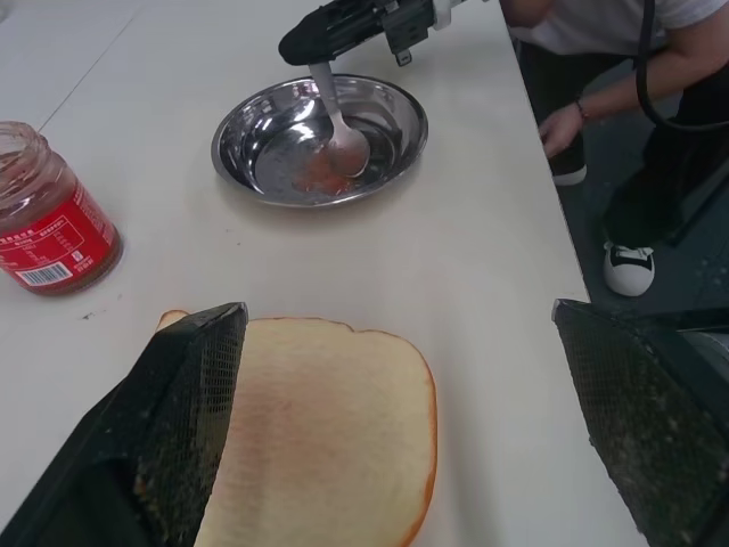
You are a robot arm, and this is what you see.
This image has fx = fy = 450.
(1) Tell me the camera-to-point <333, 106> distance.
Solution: Maybe 30.6 centimetres.
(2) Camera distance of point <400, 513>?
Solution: Estimated at 16.0 centimetres.
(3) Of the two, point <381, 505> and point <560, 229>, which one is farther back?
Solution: I think point <560, 229>.
